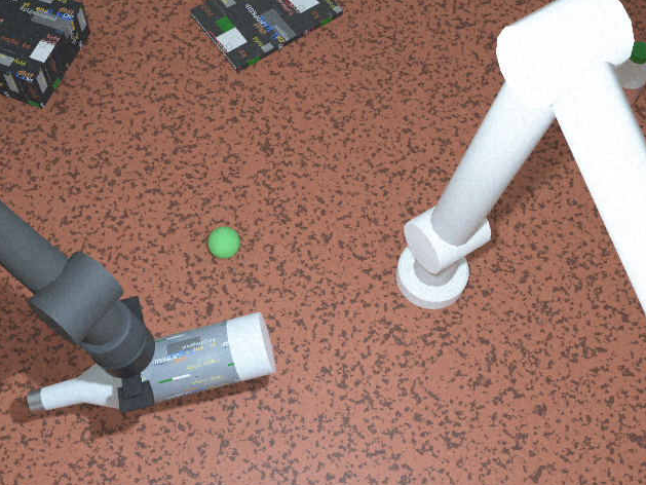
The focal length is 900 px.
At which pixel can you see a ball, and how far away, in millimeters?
(223, 243), 1244 millimeters

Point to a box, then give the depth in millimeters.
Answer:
[1, 42], 1345 millimeters

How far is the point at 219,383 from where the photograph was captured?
3.500 feet

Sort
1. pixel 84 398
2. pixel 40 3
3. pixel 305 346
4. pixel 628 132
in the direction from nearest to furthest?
1. pixel 628 132
2. pixel 84 398
3. pixel 305 346
4. pixel 40 3

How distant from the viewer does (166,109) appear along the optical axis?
54.71 inches

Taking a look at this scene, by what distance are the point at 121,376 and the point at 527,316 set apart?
1.889ft

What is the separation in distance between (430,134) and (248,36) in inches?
13.22

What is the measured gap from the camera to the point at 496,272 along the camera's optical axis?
1290mm

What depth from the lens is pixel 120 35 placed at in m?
1.45

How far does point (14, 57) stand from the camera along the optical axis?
1334 mm

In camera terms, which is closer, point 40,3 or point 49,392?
point 49,392

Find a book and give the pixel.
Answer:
(261, 24)

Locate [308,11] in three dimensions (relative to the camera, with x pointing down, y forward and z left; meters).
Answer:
(-0.378, 1.473, 0.024)

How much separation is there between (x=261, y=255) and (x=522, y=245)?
0.38 m

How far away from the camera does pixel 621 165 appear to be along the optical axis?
29.20 inches

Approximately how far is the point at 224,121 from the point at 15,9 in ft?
1.21

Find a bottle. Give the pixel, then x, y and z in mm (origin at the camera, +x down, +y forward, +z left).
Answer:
[176, 366], at (146, 1051, 173)

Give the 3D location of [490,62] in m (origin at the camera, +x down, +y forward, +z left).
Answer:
(-0.290, 1.455, -0.269)

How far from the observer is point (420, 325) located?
1249mm

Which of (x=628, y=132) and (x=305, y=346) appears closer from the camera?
(x=628, y=132)

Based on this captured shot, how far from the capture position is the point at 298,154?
4.472 feet
